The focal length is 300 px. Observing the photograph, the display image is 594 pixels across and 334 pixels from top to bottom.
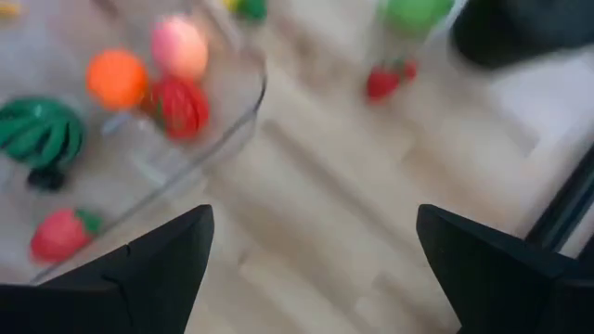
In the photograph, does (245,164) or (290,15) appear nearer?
(245,164)

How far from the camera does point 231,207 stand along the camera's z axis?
0.29 metres

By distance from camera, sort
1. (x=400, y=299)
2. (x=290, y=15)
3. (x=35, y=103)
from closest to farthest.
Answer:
(x=35, y=103) → (x=400, y=299) → (x=290, y=15)

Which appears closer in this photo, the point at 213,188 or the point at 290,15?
the point at 213,188

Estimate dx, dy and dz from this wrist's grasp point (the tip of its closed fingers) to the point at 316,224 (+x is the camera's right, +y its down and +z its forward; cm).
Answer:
(1.1, 3.9, 18.9)

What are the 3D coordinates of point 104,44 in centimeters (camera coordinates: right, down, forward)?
(-19.3, -12.2, 30.2)

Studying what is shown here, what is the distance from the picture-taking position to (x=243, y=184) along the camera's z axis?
29.8 centimetres

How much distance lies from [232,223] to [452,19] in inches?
12.80

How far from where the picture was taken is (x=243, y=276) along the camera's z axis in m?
0.29

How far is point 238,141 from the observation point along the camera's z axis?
30.2cm

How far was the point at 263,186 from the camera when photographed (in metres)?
0.30

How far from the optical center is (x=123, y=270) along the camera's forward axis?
6.0cm

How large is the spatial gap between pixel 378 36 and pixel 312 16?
2.93 inches

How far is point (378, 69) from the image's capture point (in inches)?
11.83

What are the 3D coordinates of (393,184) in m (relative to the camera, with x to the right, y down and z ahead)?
(0.100, 0.019, 0.308)

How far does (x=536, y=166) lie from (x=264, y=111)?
0.30 m

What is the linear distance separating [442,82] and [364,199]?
0.507 ft

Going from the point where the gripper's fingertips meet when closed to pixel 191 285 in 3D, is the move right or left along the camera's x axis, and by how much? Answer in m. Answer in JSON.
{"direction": "left", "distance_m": 0.040}

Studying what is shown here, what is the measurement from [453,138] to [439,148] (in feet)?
0.07

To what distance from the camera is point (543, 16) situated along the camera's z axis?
9.73 inches

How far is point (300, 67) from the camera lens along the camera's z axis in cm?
31.5

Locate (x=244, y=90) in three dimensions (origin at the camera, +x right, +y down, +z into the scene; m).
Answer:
(-0.051, -0.077, 0.308)

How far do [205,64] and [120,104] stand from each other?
85 mm

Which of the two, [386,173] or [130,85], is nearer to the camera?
[130,85]

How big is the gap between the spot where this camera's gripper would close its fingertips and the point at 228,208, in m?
0.20

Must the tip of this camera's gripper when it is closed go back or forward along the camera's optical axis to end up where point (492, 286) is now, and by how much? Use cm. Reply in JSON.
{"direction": "back", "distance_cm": 3.4}

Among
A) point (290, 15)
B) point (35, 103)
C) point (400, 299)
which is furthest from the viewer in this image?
point (290, 15)
